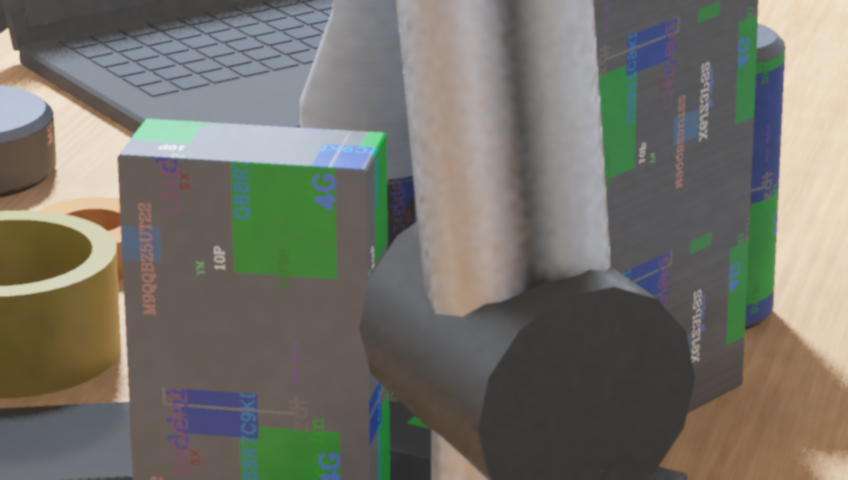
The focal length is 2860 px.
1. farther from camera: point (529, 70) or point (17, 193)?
Point (17, 193).
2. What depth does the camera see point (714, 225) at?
1189 mm.
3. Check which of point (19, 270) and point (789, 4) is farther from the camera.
Point (789, 4).
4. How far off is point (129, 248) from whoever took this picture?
1025 mm.
